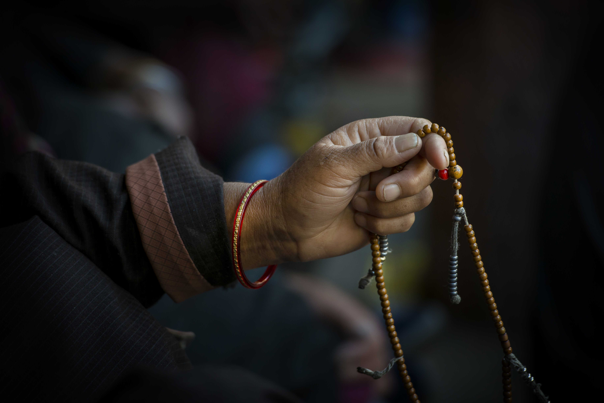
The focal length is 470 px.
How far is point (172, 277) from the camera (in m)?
0.379
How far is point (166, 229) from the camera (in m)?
0.362
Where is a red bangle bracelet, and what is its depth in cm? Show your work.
Pixel: (237, 240)
Opposite edges: (248, 187), (249, 287)
Apparent span = sqrt((249 - 248)**2 + (287 - 187)**2) = 100 px
True span ~ 8.1 cm
Depth = focal length * true span / apparent span = 470 * 8.1 / 100 = 38.1 cm
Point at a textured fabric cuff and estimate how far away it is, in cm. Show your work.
Pixel: (197, 211)
Opposite edges: (174, 142), (223, 284)
Apparent span = sqrt((223 - 174)**2 + (284 - 142)**2) = 150 px
True span ~ 11.9 cm
Depth = focal length * true span / apparent span = 470 * 11.9 / 150 = 37.3 cm
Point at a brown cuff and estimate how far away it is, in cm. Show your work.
Pixel: (162, 232)
Opposite edges: (135, 164), (186, 298)
Apparent span = sqrt((186 - 135)**2 + (298 - 164)**2) = 143 px
True span ~ 11.3 cm
Depth = focal length * true span / apparent span = 470 * 11.3 / 143 = 37.1 cm
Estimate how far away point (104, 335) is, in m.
0.321
